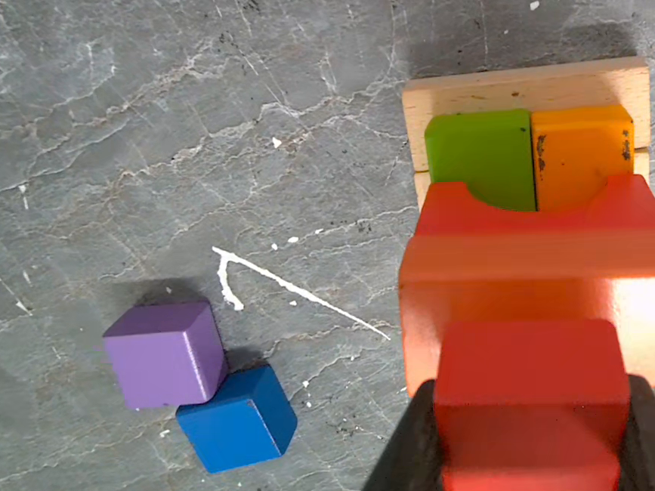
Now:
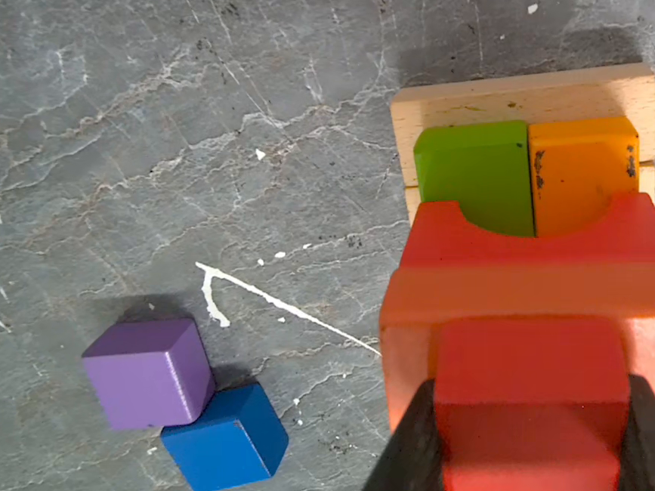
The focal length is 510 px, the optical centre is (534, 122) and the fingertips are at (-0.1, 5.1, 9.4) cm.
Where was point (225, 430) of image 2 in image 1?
[239, 409]
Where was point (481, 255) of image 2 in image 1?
[488, 228]
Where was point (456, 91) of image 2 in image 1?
[463, 82]
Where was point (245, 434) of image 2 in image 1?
[257, 413]
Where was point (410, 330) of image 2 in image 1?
[424, 291]
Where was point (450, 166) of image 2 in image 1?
[458, 149]
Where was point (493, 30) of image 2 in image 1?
[497, 25]
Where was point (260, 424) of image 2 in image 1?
[271, 405]
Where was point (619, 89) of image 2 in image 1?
[614, 80]
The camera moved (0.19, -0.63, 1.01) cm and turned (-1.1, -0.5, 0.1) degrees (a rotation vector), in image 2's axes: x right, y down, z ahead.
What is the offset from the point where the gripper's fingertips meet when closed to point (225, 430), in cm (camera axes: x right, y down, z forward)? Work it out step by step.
In image 1: (239, 409)
Lens distortion: small
Without the rotation = (239, 409) rotated by (1.1, 0.5, -0.1) degrees = (248, 395)
Shift in y = 395 - 430 = -35 px
Pixels from centre = 395 - 122 = 273 px
Depth = (focal length * move down - pixels from centre * move ahead) / shift = (510 * (-0.63) - 273 * 1.01) / (-35) = (-321.3 - 275.73) / (-35) = -597.03 / (-35) = 17.1 cm
Right of the camera ≈ -10.4 cm
Down from the camera ≈ 9.7 cm
From the fingertips = (right, down, depth) - fingertips = (-10.4, 9.7, 17.1) - (-0.1, 5.1, 9.4) = (-10.3, 4.6, 7.7) cm
Between the fingers? no
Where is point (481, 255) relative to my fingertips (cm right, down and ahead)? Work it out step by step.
In image 1: (488, 228)
Lens distortion: small
Without the rotation = (488, 228) rotated by (1.1, 0.5, -0.1) degrees = (493, 218)
Shift in y = 218 - 255 = -37 px
Pixels from centre = 218 - 122 = 96 px
Depth = (focal length * move down - pixels from centre * move ahead) / shift = (510 * (-0.63) - 96 * 1.01) / (-37) = (-321.3 - 96.96) / (-37) = -418.26 / (-37) = 11.3 cm
Right of the camera = (x - centre x) * depth / focal length = (481 - 534) * 11.3 / 510 = -1.2 cm
Down from the camera = (y - centre y) * depth / focal length = (255 - 122) * 11.3 / 510 = 2.9 cm
From the fingertips = (right, down, depth) - fingertips = (-1.2, 2.9, 11.3) - (-0.1, 5.1, 9.4) = (-1.1, -2.2, 1.9) cm
Between the fingers? no
